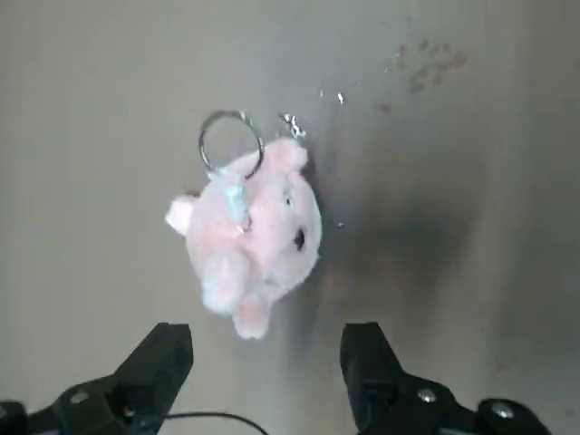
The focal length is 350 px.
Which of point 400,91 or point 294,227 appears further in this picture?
point 400,91

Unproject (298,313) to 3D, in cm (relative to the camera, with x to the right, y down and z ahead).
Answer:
(0.4, 6.4, 24.4)

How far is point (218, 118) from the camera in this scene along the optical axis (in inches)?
9.00

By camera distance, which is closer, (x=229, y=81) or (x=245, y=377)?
(x=229, y=81)

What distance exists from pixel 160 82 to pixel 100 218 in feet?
0.348

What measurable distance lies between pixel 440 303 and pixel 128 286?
0.221 meters

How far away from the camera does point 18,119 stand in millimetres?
248

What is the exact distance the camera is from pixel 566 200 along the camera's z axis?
8.28 inches

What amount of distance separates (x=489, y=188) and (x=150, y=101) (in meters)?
0.226

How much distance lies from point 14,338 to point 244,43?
11.36 inches

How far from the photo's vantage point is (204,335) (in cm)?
25.6

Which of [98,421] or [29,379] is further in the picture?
[29,379]

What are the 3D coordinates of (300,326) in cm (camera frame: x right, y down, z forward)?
(0.5, 7.4, 24.5)

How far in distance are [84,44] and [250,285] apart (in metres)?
0.204

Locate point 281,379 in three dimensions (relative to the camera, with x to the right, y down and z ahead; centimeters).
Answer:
(-0.8, 11.5, 25.4)

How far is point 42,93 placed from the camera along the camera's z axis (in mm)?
243

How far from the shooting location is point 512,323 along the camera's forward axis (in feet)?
0.742

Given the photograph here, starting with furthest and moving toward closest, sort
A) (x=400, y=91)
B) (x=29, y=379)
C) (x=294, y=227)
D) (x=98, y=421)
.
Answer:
(x=29, y=379) → (x=400, y=91) → (x=294, y=227) → (x=98, y=421)

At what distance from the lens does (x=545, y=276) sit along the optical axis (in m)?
0.219

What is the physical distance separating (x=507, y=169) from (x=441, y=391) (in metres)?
0.169

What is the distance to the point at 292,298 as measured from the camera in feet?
0.797

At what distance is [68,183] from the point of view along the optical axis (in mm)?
251

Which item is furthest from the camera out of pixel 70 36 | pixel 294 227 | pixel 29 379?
pixel 29 379
